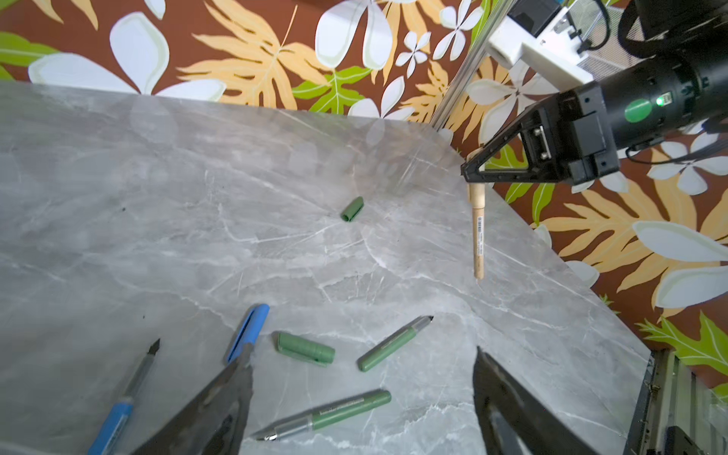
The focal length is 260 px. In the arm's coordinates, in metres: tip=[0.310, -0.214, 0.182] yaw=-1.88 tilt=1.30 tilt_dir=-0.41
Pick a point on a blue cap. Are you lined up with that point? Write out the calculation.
Blue cap: at (251, 331)
Going straight down, the gripper lands at: (282, 450)
Error right in the picture ≈ -0.048 m
Error up in the picture ≈ 0.077 m
Picture right, in the arm's axes = (cos(yaw), sin(yaw)) = (cos(-1.88), sin(-1.88)) = (-0.304, -0.953)
Picture up, in the arm's axes = (-sin(yaw), cos(yaw)) = (0.953, -0.304)
Move = error right · picture right + error up · picture up = -0.048 · (-0.304, -0.953) + 0.077 · (0.953, -0.304) = (0.088, 0.022) m
Target = tip + move = (0.310, -0.214) + (0.088, 0.022) = (0.398, -0.192) m
Length of the move = √(0.088² + 0.022²) = 0.091 m
Lined up (within 0.02 m)? 0.091 ≥ 0.02, so no
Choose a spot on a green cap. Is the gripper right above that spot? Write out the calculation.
Green cap: at (305, 349)
Going straight down, the gripper lands at: (282, 450)
Error right in the picture ≈ 0.004 m
Error up in the picture ≈ 0.070 m
Picture right, in the arm's axes = (cos(yaw), sin(yaw)) = (cos(-1.88), sin(-1.88)) = (-0.304, -0.953)
Picture up, in the arm's axes = (-sin(yaw), cos(yaw)) = (0.953, -0.304)
Move = error right · picture right + error up · picture up = 0.004 · (-0.304, -0.953) + 0.070 · (0.953, -0.304) = (0.065, -0.025) m
Target = tip + move = (0.310, -0.214) + (0.065, -0.025) = (0.375, -0.239) m
Length of the move = √(0.065² + (-0.025)²) = 0.070 m
Lined up (within 0.02 m)? 0.070 ≥ 0.02, so no
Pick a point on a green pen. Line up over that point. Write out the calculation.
Green pen: at (394, 342)
Going straight down, the gripper lands at: (282, 450)
Error right in the picture ≈ 0.101 m
Error up in the picture ≈ 0.090 m
Picture right, in the arm's axes = (cos(yaw), sin(yaw)) = (cos(-1.88), sin(-1.88)) = (-0.304, -0.953)
Picture up, in the arm's axes = (-sin(yaw), cos(yaw)) = (0.953, -0.304)
Move = error right · picture right + error up · picture up = 0.101 · (-0.304, -0.953) + 0.090 · (0.953, -0.304) = (0.055, -0.124) m
Target = tip + move = (0.310, -0.214) + (0.055, -0.124) = (0.365, -0.338) m
Length of the move = √(0.055² + (-0.124)²) = 0.136 m
Lined up to begin with (within 0.02 m)? 0.136 ≥ 0.02, so no
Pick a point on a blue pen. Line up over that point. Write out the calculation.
Blue pen: at (120, 406)
Going straight down, the gripper lands at: (282, 450)
Error right in the picture ≈ -0.117 m
Error up in the picture ≈ 0.017 m
Picture right, in the arm's axes = (cos(yaw), sin(yaw)) = (cos(-1.88), sin(-1.88)) = (-0.304, -0.953)
Picture up, in the arm's axes = (-sin(yaw), cos(yaw)) = (0.953, -0.304)
Move = error right · picture right + error up · picture up = -0.117 · (-0.304, -0.953) + 0.017 · (0.953, -0.304) = (0.052, 0.106) m
Target = tip + move = (0.310, -0.214) + (0.052, 0.106) = (0.362, -0.108) m
Length of the move = √(0.052² + 0.106²) = 0.118 m
Lined up to begin with (within 0.02 m)? 0.118 ≥ 0.02, so no
